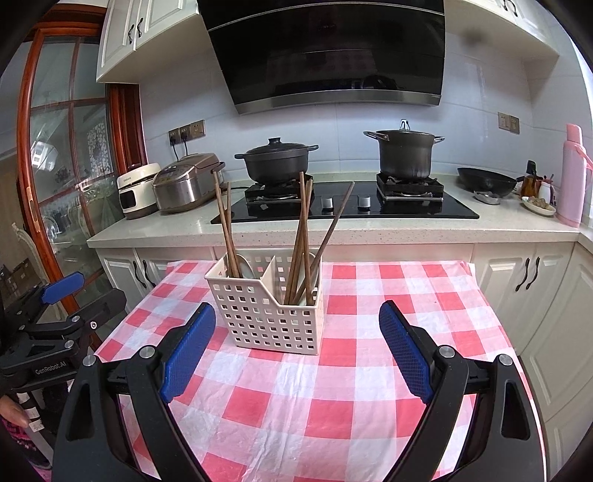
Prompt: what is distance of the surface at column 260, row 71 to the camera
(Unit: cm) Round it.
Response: 71 centimeters or so.

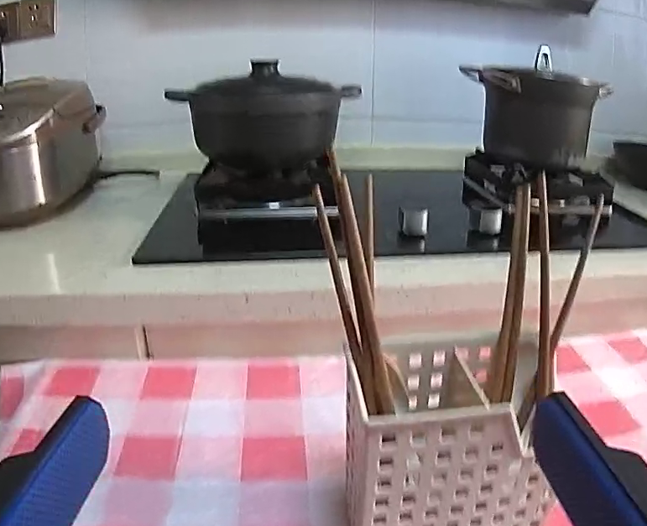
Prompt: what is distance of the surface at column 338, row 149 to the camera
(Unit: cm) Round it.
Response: 106 centimeters or so.

